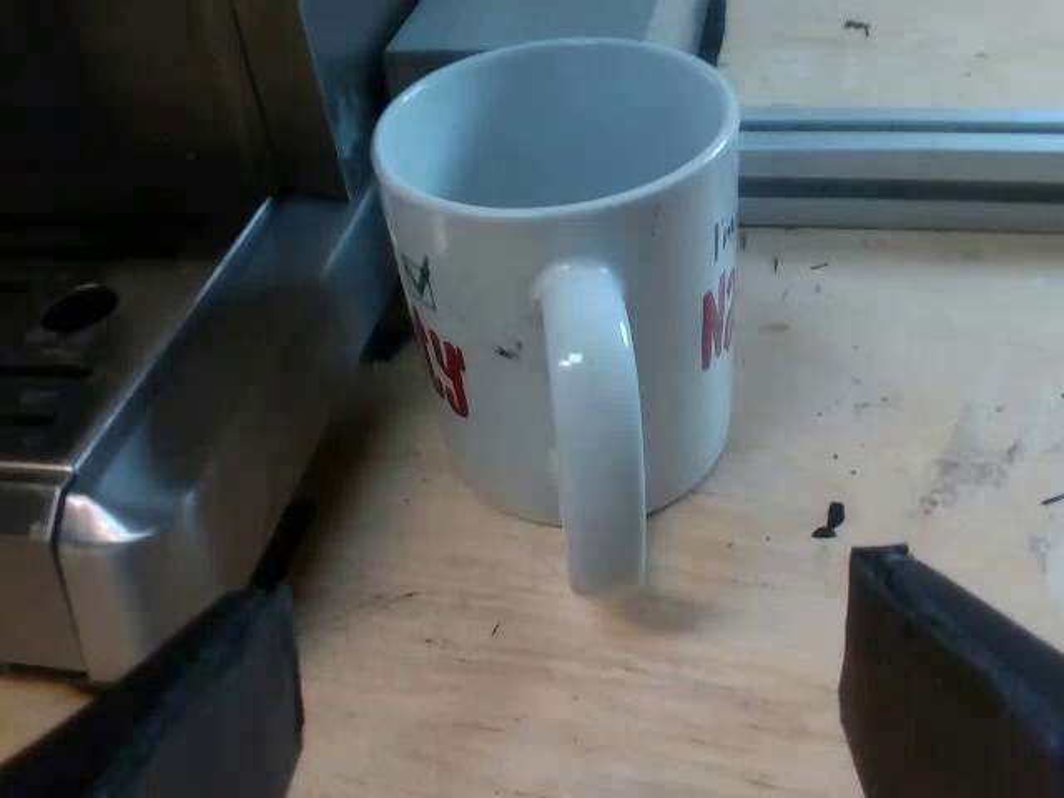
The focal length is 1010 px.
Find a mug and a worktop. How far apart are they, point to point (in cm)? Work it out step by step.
Mug: pixel (557, 300), depth ≈ 19.6 cm
Worktop: pixel (748, 665), depth ≈ 22.4 cm
Difference in the image plane ≈ 8.8 cm
Depth difference = 22.4 − 19.6 = 2.8 cm
Straight-line distance = √(difference in the image plane² + depth difference²) = √(8.8² + 2.8²) = 9.2 cm
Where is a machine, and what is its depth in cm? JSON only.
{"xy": [167, 449], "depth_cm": 21.7}
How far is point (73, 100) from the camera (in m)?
0.283
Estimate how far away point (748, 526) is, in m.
0.253
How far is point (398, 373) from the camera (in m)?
0.310
